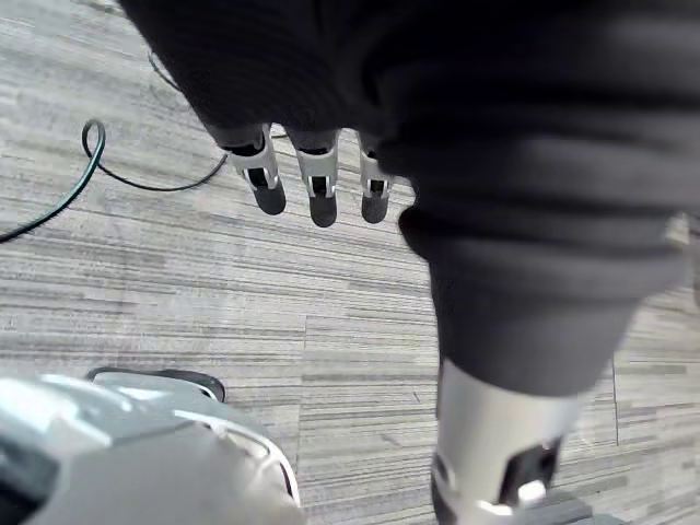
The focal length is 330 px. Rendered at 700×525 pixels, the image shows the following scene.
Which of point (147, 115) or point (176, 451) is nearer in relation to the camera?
point (176, 451)

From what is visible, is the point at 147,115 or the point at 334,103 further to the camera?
the point at 147,115

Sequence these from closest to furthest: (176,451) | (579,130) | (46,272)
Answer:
1. (579,130)
2. (176,451)
3. (46,272)

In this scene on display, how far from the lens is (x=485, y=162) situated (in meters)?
0.05

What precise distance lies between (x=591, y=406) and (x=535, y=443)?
108.1 centimetres

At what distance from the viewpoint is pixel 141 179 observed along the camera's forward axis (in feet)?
1.76

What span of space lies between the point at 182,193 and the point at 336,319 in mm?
352

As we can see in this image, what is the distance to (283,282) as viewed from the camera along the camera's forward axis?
608 millimetres

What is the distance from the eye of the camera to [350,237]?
26.62 inches

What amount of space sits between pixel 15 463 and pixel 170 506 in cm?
5.2

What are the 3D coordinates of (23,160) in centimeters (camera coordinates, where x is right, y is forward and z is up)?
(-49.2, 47.4, 16.8)

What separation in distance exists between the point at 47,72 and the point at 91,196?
206mm

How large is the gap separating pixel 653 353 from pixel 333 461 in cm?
108.9

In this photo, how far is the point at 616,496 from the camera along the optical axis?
888 millimetres

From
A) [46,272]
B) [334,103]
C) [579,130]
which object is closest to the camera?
[579,130]

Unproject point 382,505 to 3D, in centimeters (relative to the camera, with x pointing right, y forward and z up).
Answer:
(4.2, 62.3, -43.6)

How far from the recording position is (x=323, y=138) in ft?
0.37

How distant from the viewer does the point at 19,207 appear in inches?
18.34

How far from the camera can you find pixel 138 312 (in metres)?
0.51

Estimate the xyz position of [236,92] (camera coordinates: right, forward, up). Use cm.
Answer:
(-2.7, 7.2, 4.0)

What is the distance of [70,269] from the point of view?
48.2 cm

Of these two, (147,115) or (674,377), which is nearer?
(147,115)

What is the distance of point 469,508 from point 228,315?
551 mm
